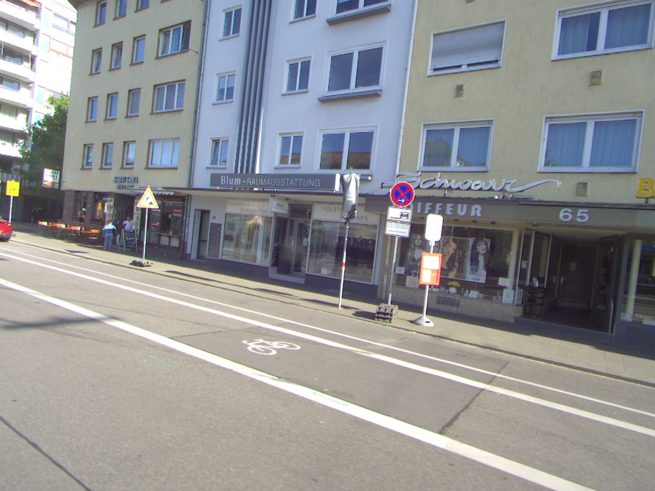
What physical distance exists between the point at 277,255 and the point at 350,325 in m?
8.41

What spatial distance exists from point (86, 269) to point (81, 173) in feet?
46.2

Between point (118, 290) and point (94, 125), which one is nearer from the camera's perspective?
point (118, 290)

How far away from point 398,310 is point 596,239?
667 cm

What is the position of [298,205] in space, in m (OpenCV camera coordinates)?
(-1.16, -1.54, 16.41)

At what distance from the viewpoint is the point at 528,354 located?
7.75 metres

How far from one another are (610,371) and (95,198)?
25711 mm

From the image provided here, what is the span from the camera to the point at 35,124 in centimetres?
3795

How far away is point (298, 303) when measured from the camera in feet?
36.4

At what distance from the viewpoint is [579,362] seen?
7541 mm

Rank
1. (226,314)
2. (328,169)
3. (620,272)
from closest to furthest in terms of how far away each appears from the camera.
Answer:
(226,314) < (620,272) < (328,169)

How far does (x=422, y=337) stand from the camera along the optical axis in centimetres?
846

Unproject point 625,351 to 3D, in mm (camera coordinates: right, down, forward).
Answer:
(6765, 2312, 8902)

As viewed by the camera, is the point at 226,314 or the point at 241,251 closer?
the point at 226,314

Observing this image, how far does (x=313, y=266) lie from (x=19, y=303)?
9475mm

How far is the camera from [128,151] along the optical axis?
22614 millimetres

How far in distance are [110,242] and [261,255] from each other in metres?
9.16

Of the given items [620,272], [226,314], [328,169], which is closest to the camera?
[226,314]

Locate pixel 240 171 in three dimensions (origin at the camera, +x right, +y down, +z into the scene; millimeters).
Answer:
(-3591, -2957, 16930)

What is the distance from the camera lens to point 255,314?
8.72 m

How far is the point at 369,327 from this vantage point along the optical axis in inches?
346

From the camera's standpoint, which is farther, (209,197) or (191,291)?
(209,197)

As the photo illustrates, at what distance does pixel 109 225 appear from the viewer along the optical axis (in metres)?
20.5
